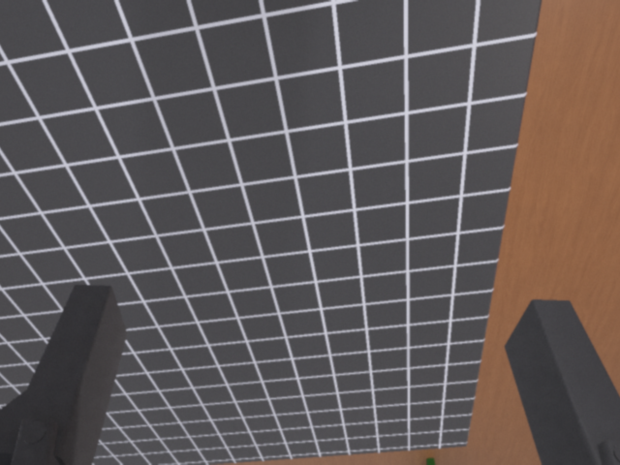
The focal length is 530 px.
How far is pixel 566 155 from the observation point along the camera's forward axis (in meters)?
1.431

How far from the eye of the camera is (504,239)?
1645mm

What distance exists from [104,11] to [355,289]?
310 mm

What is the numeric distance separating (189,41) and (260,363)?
368 mm

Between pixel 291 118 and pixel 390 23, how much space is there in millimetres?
87

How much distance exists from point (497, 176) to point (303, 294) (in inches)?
7.80

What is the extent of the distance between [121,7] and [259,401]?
0.476m

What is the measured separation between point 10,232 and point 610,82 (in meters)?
1.324

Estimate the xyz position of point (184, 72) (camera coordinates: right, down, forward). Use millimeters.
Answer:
(-80, -102, 335)

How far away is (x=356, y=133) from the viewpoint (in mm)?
375

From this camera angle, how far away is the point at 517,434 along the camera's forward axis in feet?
8.511

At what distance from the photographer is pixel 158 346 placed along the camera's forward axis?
1.801 ft

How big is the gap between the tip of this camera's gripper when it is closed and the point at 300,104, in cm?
23.8

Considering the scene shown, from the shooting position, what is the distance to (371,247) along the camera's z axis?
18.00 inches

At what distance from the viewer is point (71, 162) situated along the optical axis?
14.90 inches

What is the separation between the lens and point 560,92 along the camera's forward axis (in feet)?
4.258

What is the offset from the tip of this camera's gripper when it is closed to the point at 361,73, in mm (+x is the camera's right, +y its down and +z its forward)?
(31, -125, 199)

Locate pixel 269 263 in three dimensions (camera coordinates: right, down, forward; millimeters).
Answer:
(-35, 27, 465)

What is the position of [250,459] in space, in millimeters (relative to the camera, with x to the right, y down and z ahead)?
(-85, 325, 757)

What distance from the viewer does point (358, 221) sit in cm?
43.5
